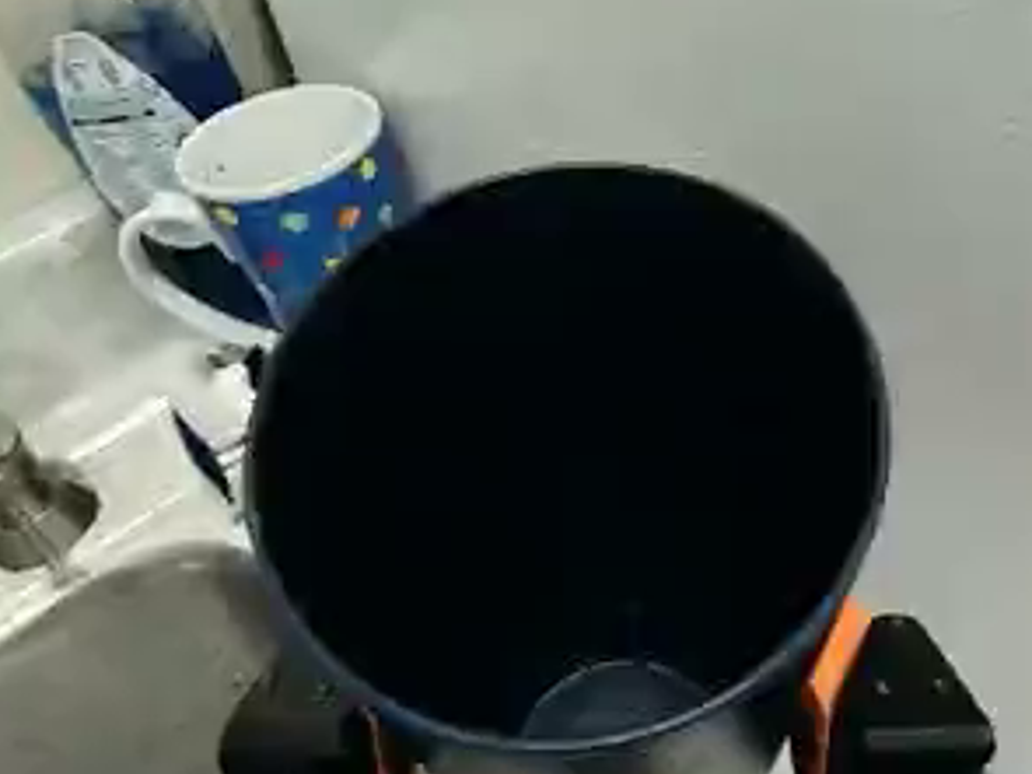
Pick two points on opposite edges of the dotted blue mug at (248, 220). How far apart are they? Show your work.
True size ~ 14.1 cm
Edge pixels: (158, 306), (372, 103)
Size in pixels = sqrt((372 - 158)**2 + (306 - 103)**2) = 295 px
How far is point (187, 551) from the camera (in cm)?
40.4
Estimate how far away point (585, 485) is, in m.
0.166
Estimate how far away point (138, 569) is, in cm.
40.3
